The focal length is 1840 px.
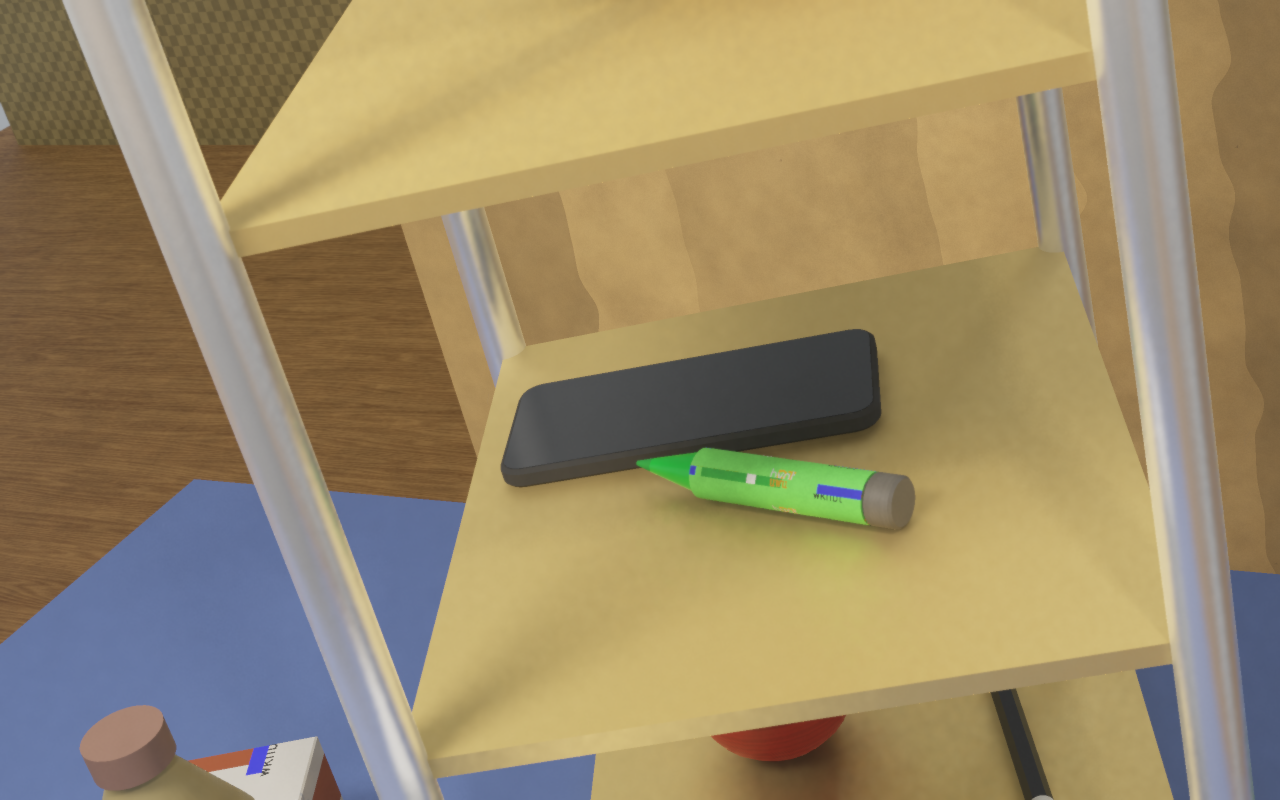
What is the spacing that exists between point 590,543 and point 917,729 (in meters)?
0.224

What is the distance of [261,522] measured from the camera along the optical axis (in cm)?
112.7

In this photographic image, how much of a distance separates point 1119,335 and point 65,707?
26.13 inches

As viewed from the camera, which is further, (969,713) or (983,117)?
(983,117)

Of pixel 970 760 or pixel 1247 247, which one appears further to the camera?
pixel 1247 247

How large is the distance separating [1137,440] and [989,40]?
0.759 meters

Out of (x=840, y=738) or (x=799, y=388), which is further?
(x=840, y=738)

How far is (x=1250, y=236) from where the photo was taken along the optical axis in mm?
1074

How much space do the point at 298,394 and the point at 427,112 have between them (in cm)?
309.7

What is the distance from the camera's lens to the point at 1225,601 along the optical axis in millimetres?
512

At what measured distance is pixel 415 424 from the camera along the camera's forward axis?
10.935 feet

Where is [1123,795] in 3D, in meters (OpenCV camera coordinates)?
(0.194, 0.158, 0.735)

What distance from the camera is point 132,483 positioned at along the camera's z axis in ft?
11.157

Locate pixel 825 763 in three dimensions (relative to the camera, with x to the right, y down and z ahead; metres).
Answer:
(0.080, 0.157, 0.795)

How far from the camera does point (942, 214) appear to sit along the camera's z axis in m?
1.164

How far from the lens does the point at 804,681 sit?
1.815 feet

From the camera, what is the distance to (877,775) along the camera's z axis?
30.74 inches
